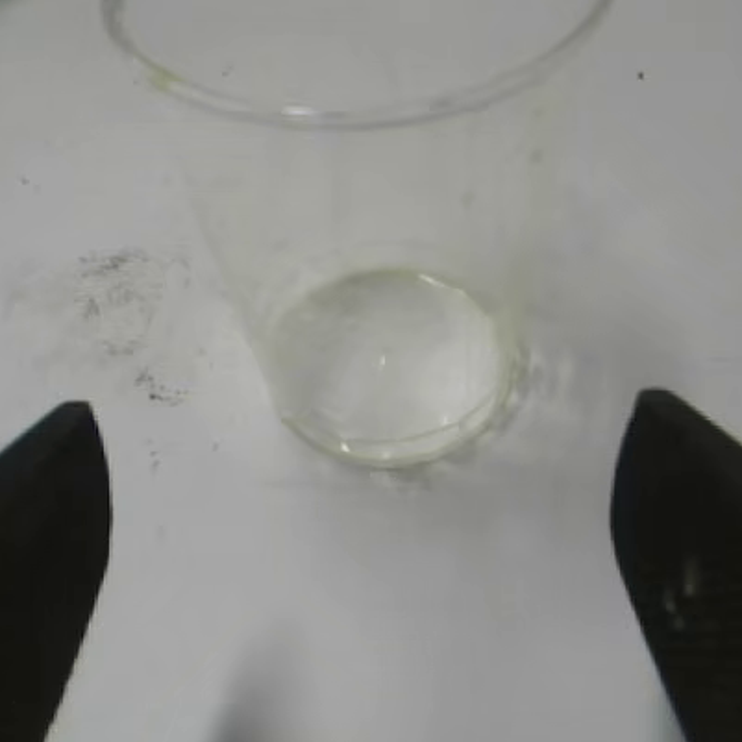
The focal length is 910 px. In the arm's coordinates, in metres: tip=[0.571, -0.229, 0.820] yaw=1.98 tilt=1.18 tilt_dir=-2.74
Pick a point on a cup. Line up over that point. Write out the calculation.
Cup: at (335, 224)
Spot straight below the gripper: (362, 628)
Gap right in the image ≈ -0.003 m
Gap up in the image ≈ 0.035 m
Image right, in the arm's axes = (cos(yaw), sin(yaw)) = (cos(1.98), sin(1.98)) = (-0.398, 0.917)
Image up, in the arm's axes = (-sin(yaw), cos(yaw)) = (-0.917, -0.398)
Move = gap right × image right + gap up × image up = -0.003 × (-0.398, 0.917) + 0.035 × (-0.917, -0.398) = (-0.031, -0.017) m
Goal = tip + move = (0.571, -0.229) + (-0.031, -0.017) = (0.540, -0.246) m
Length of the move = √((-0.031)² + (-0.017)²) = 0.035 m
Lined up before the move (within 0.02 m)? 0.035 ≥ 0.02, so no
